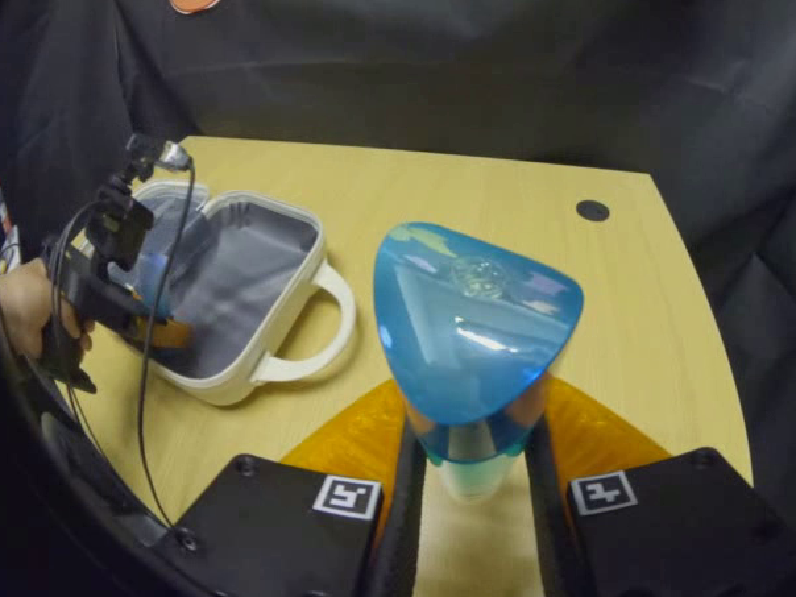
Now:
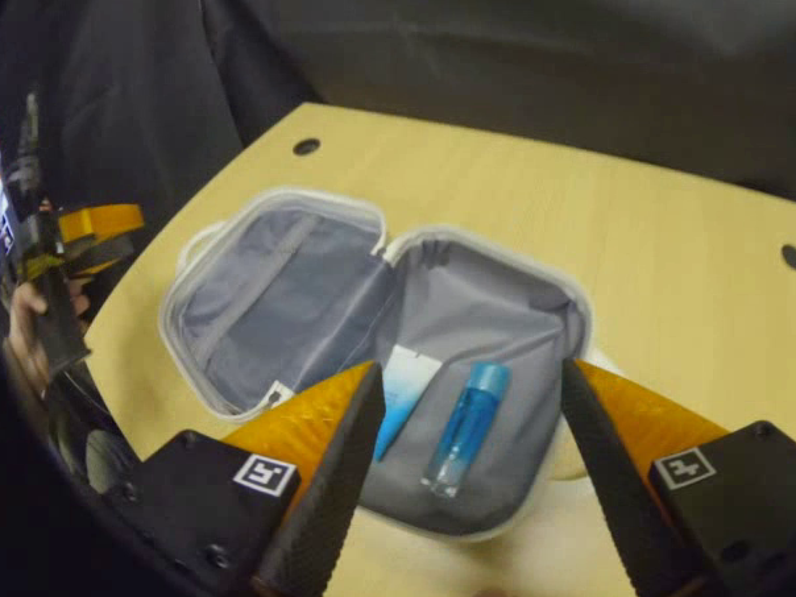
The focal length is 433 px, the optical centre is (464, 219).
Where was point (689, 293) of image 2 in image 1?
hidden
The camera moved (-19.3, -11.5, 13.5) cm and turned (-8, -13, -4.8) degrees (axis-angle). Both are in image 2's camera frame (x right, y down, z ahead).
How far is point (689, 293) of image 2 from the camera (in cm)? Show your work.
Match in image 1: hidden, so can't triangulate
Depth by eye ≈ 44.0 cm
